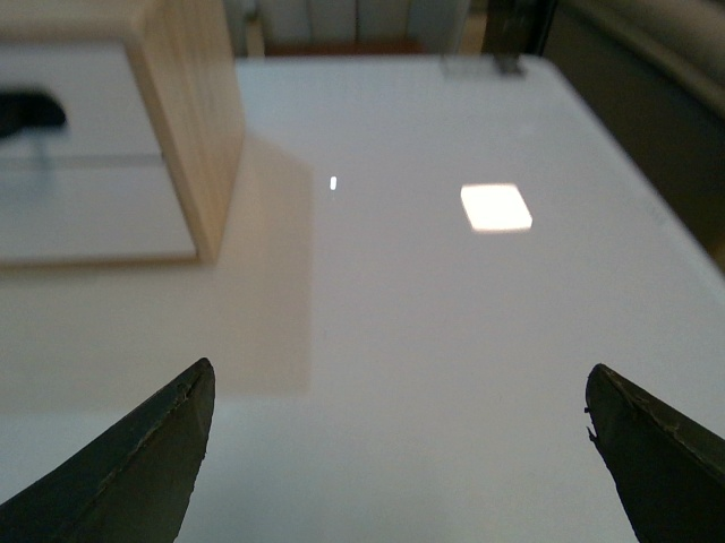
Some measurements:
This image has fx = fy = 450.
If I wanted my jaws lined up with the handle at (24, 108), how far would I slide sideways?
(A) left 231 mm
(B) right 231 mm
(A)
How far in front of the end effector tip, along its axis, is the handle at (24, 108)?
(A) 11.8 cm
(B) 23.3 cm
(B)
